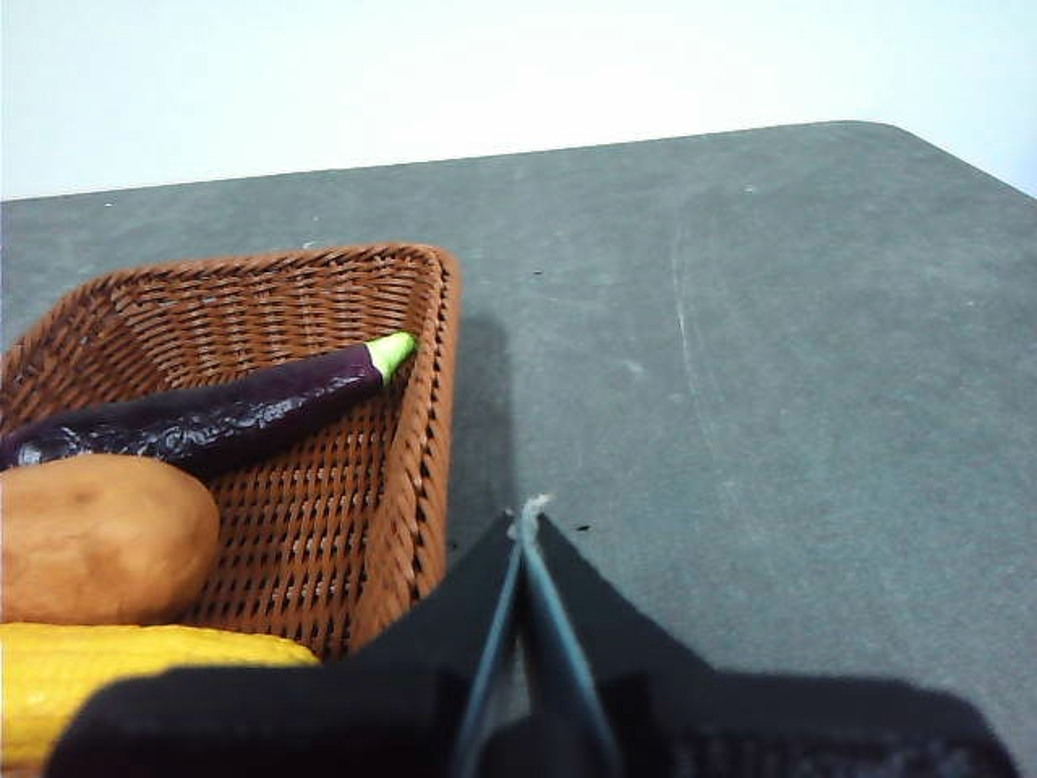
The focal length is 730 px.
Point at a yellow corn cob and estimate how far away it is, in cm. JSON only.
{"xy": [55, 665], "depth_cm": 19.3}
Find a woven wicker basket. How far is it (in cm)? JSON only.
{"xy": [332, 530], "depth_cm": 28.6}
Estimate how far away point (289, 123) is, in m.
0.674
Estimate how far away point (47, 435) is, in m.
0.267
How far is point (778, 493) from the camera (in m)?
0.300
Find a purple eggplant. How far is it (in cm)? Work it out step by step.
Position in the image: (206, 430)
Edge pixels: (203, 388), (223, 470)
Size in the image = √((223 − 203)² + (470 − 388)²) = 84 px
Physical size ≈ 3.5 cm
Distance from the camera = focal length × physical size ÷ size in the image = 730 × 3.5 ÷ 84 = 30.4 cm
